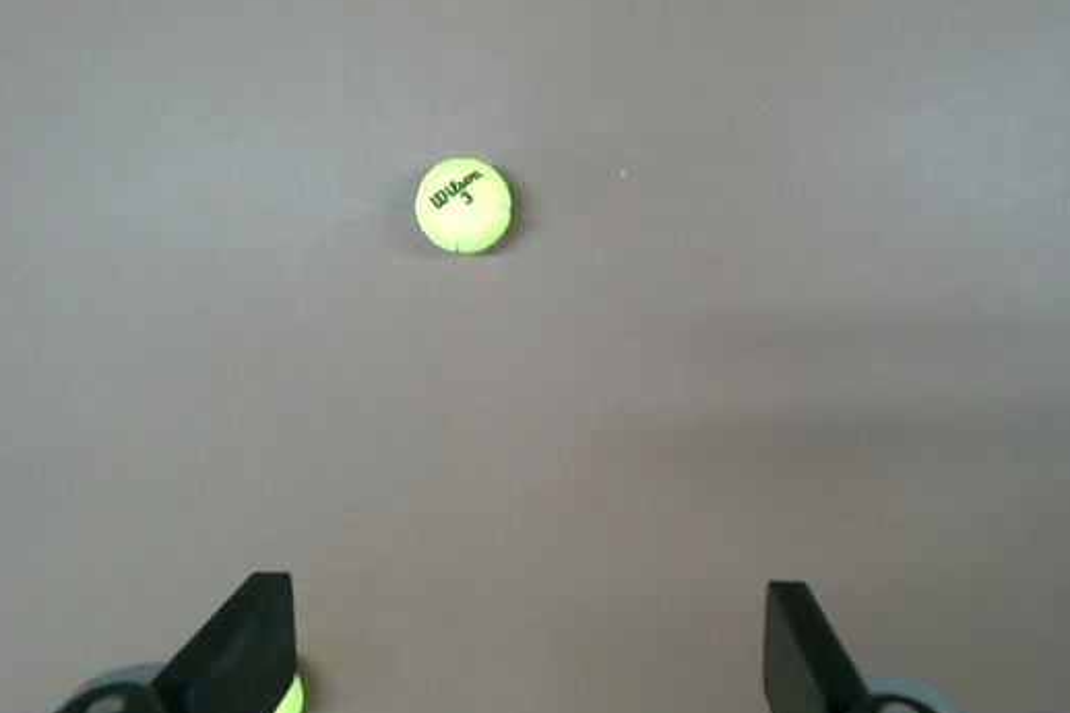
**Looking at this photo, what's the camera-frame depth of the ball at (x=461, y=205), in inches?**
22.0

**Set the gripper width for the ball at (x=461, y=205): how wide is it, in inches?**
2.6

